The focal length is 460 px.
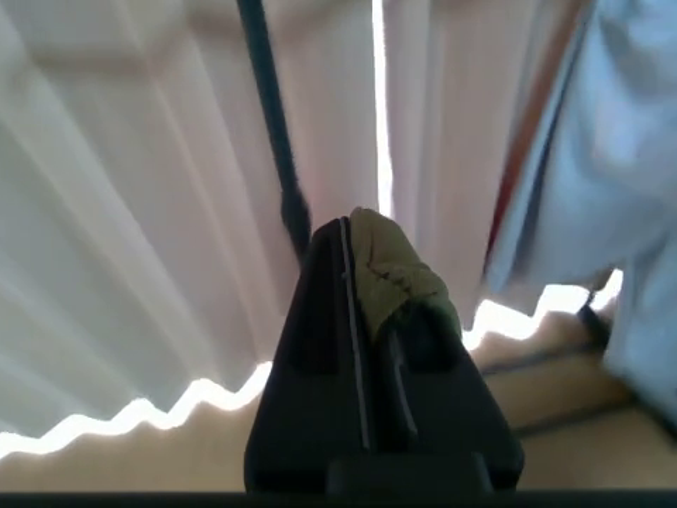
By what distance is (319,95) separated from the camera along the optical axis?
561 mm

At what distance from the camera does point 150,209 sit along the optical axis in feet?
2.129

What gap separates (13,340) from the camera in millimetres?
800

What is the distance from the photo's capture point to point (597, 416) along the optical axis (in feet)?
3.696

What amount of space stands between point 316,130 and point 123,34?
24.8cm

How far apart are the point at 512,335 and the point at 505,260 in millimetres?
470

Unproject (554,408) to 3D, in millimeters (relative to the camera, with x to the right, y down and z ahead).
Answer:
(529, 379, 1145)

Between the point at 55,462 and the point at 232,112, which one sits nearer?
the point at 232,112

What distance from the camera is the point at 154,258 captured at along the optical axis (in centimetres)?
72.2

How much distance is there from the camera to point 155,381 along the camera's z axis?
1064 mm

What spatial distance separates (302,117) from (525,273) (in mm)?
540

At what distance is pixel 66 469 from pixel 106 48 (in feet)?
3.778

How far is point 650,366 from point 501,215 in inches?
16.69

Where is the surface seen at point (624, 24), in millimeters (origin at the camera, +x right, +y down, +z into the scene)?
(312, -251, 513)

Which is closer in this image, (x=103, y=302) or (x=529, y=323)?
(x=103, y=302)

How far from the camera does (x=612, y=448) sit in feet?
3.556

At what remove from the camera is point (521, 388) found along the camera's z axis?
118.0 cm

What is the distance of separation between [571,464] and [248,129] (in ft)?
3.383

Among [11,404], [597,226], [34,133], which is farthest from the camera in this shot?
[11,404]

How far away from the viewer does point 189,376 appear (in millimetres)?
1083

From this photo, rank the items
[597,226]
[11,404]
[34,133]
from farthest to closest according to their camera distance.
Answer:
[11,404], [597,226], [34,133]

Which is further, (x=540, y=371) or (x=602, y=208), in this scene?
(x=540, y=371)

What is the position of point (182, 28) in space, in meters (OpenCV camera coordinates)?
(-0.162, -0.234, 0.470)
